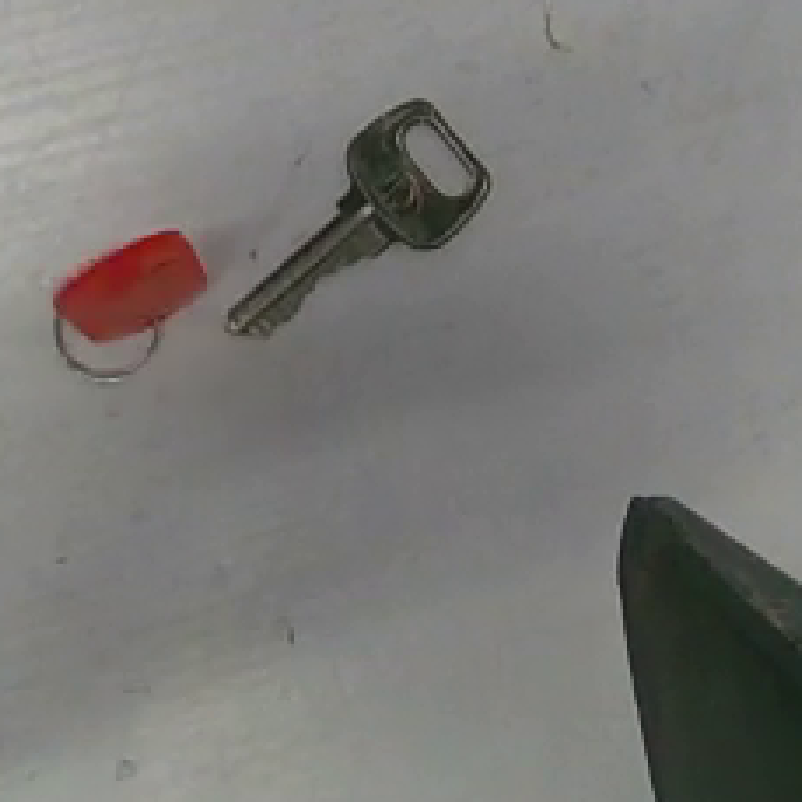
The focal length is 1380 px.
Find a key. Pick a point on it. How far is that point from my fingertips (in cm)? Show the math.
Where the fingertips would meet: at (293, 521), depth ≈ 14.9 cm
Key: at (390, 204), depth ≈ 24.4 cm
Ahead = object depth - fingertip depth = 24.4 - 14.9 = 9.5 cm
Right of the fingertips ≈ 1.4 cm
Down from the fingertips ≈ -4.5 cm
Total distance = √(ahead² + right² + down²) = √(9.5² + 1.4² + (-4.5)²) = 10.6 cm
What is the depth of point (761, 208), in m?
0.254
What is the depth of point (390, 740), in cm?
25.7
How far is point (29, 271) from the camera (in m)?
0.237
